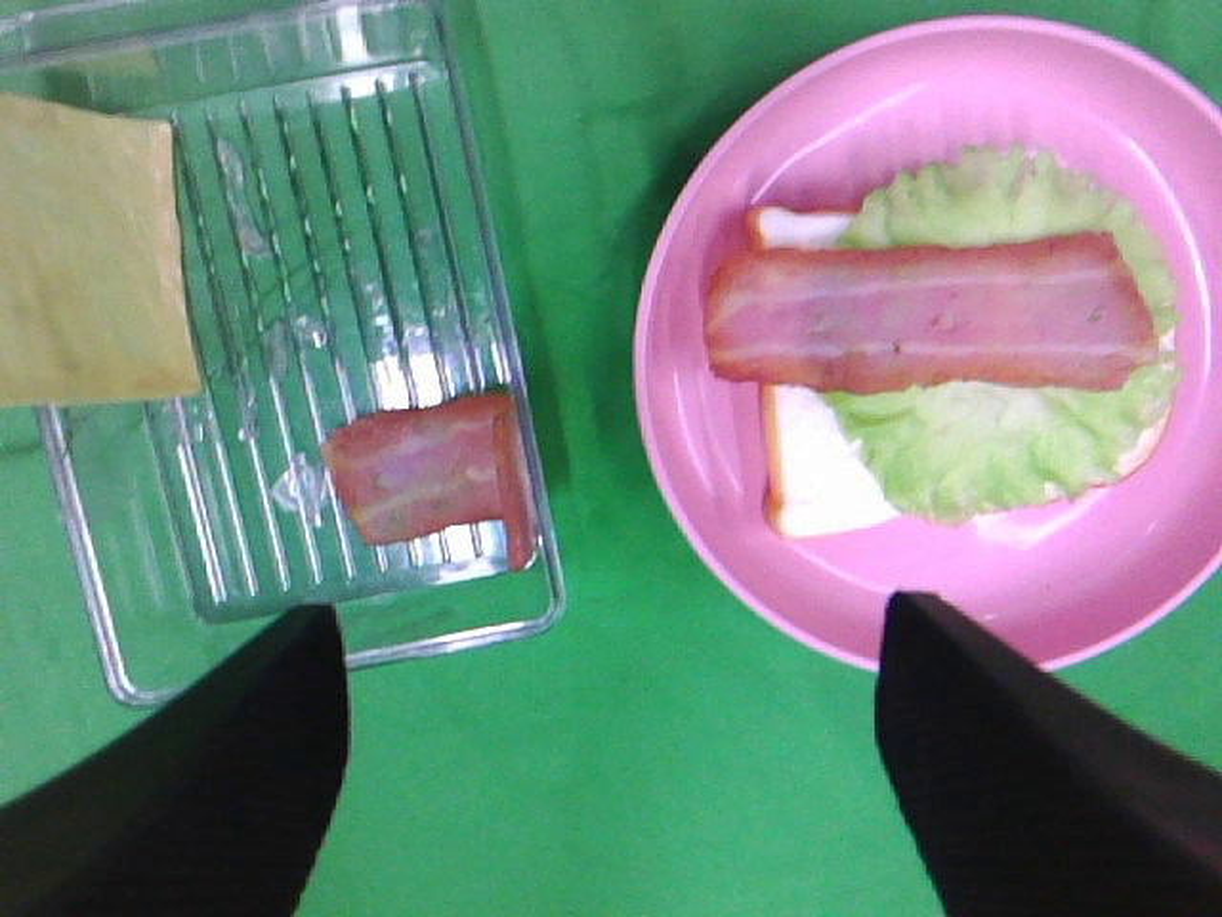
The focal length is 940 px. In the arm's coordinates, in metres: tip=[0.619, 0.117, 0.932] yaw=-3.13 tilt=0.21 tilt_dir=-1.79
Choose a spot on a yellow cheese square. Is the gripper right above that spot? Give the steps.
Yellow cheese square: pixel (96, 329)
Going straight down, the gripper lands at: (566, 414)
Offset right in the picture ~ -0.137 m
Offset up in the picture ~ 0.029 m
Picture right, in the arm's axes = (cos(yaw), sin(yaw)) = (cos(-3.13), sin(-3.13)) = (-1.000, -0.012)
Picture up, in the arm's axes = (-sin(yaw), cos(yaw)) = (0.012, -1.000)
Move = offset right * picture right + offset up * picture up = -0.137 * (-1.000, -0.012) + 0.029 * (0.012, -1.000) = (0.137, -0.027) m
New position = tip + move = (0.619, 0.117) + (0.137, -0.027) = (0.756, 0.090) m
Distance to move = sqrt(0.137**2 + (-0.027)**2) = 0.140 m
Lined up (within 0.02 m)? 0.140 >= 0.02, so no
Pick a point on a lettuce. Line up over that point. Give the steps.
Lettuce: pixel (957, 449)
Going straight down, the gripper lands at: (566, 414)
Offset right in the picture ~ 0.124 m
Offset up in the picture ~ -0.005 m
Picture right, in the arm's axes = (cos(yaw), sin(yaw)) = (cos(-3.13), sin(-3.13)) = (-1.000, -0.012)
Picture up, in the arm's axes = (-sin(yaw), cos(yaw)) = (0.012, -1.000)
Move = offset right * picture right + offset up * picture up = 0.124 * (-1.000, -0.012) + (-0.005) * (0.012, -1.000) = (-0.124, 0.004) m
New position = tip + move = (0.619, 0.117) + (-0.124, 0.004) = (0.495, 0.121) m
Distance to move = sqrt((-0.124)**2 + 0.004**2) = 0.124 m
Lined up to begin with (within 0.02 m)? 0.124 >= 0.02, so no
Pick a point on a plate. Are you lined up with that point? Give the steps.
Plate: pixel (1062, 577)
Going straight down, the gripper lands at: (566, 414)
Offset right in the picture ~ 0.169 m
Offset up in the picture ~ -0.052 m
Picture right, in the arm's axes = (cos(yaw), sin(yaw)) = (cos(-3.13), sin(-3.13)) = (-1.000, -0.012)
Picture up, in the arm's axes = (-sin(yaw), cos(yaw)) = (0.012, -1.000)
Move = offset right * picture right + offset up * picture up = 0.169 * (-1.000, -0.012) + (-0.052) * (0.012, -1.000) = (-0.170, 0.050) m
New position = tip + move = (0.619, 0.117) + (-0.170, 0.050) = (0.449, 0.167) m
Distance to move = sqrt((-0.170)**2 + 0.050**2) = 0.177 m
Lined up (within 0.02 m)? 0.177 >= 0.02, so no
